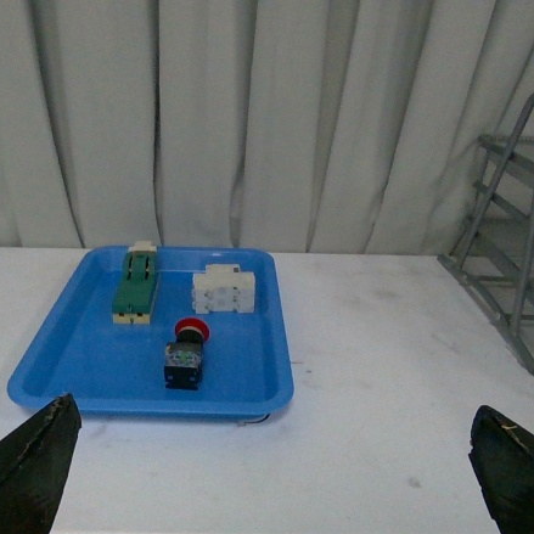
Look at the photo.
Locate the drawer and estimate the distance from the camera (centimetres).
Drawer not found.
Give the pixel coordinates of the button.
column 186, row 355
